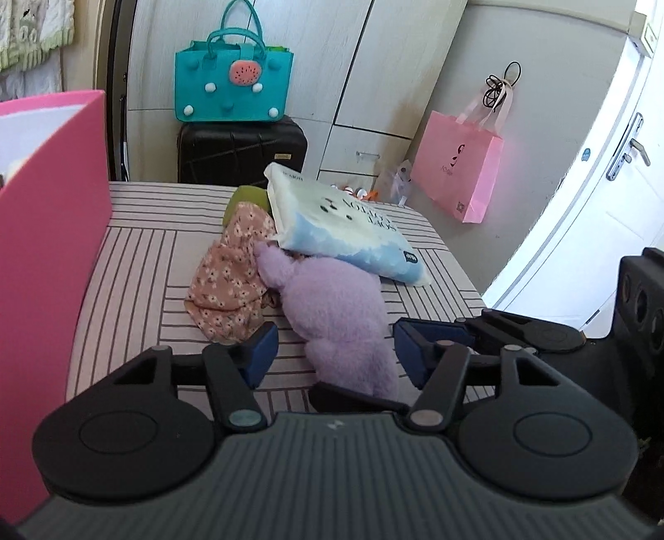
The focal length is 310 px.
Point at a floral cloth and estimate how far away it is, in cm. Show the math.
Position in the image: (233, 274)
Endpoints: (202, 257), (267, 290)
Apparent size = √((267 - 202)² + (290 - 257)²) = 73 px
True size ≈ 4.4 cm
Distance from the camera = focal length × true size / apparent size = 310 × 4.4 / 73 = 18.7 cm
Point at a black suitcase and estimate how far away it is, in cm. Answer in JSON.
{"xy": [241, 150], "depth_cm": 73.6}
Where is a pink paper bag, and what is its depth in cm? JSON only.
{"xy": [461, 175], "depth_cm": 79.5}
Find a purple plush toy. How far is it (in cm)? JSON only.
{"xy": [332, 303], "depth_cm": 17.6}
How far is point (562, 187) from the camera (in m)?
0.573
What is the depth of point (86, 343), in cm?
13.7
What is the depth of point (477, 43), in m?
0.786
